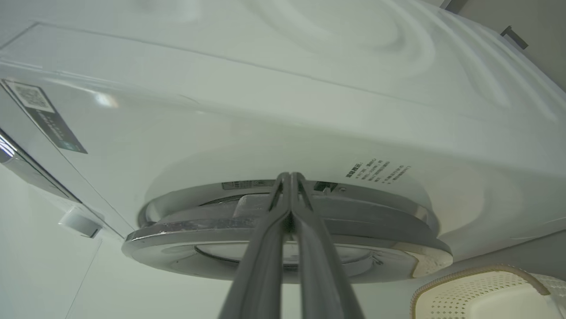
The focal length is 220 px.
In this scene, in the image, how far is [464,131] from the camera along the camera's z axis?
153 millimetres

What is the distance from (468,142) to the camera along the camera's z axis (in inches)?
5.84

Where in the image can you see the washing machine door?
(185, 234)
